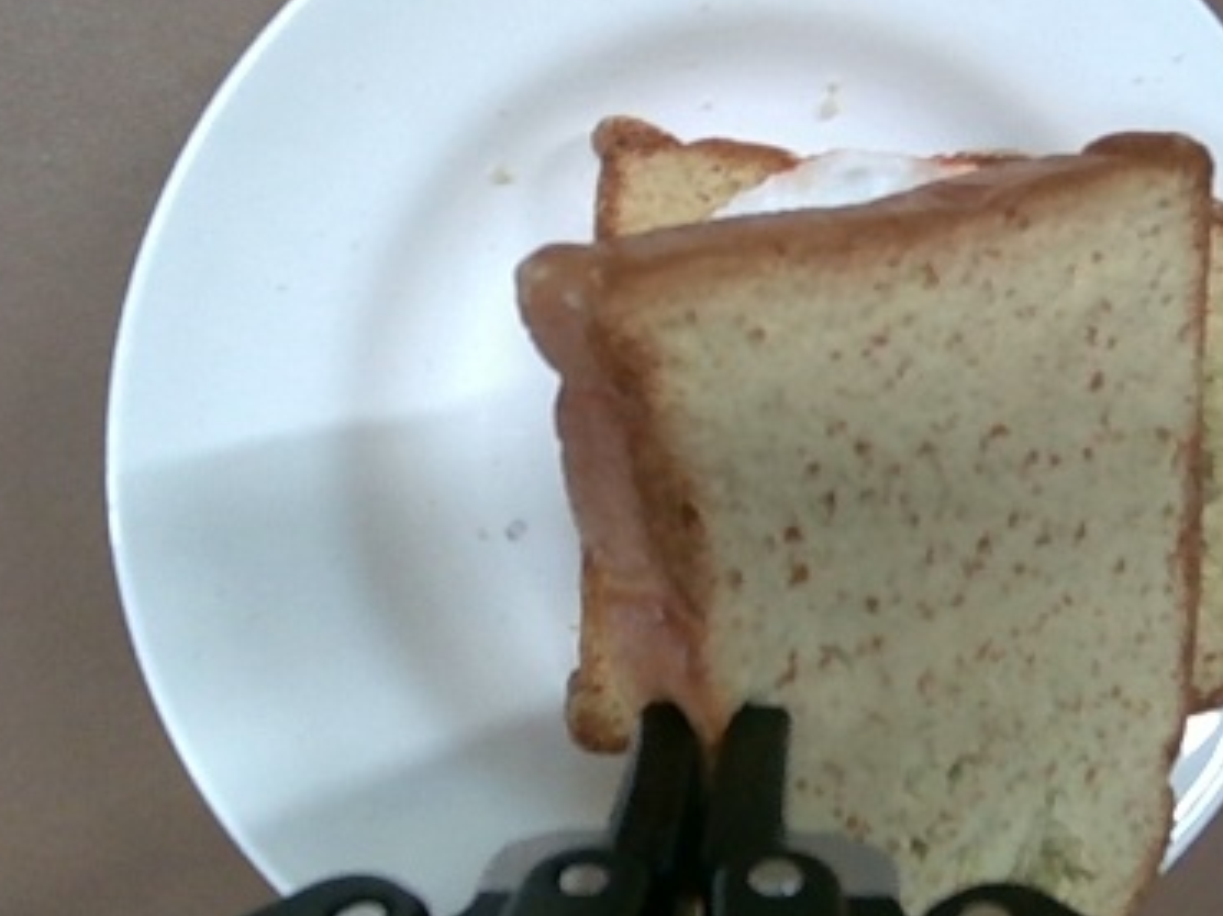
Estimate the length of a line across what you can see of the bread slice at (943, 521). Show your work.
Actual span: about 9.3 cm
Endpoints: (577, 510), (1197, 530)
Span in the image = sqrt((1197 - 577)^2 + (530 - 510)^2) = 620 px
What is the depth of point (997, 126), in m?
0.249
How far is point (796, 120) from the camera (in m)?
0.245
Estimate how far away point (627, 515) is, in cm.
16.6
